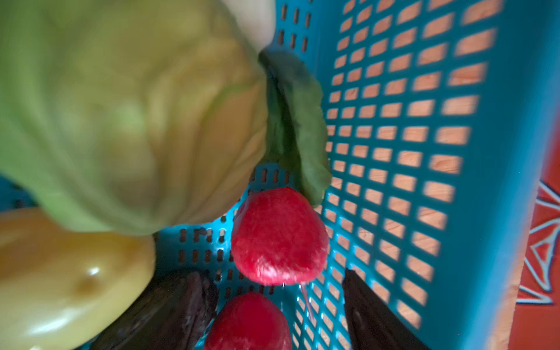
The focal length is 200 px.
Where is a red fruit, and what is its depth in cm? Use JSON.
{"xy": [278, 234], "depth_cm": 10.3}
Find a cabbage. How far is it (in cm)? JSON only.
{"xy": [133, 84], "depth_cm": 4.3}
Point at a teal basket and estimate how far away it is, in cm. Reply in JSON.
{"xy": [438, 75], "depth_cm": 8.3}
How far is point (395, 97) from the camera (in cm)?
9.9
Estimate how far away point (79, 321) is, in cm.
8.9
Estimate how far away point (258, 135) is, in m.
0.071
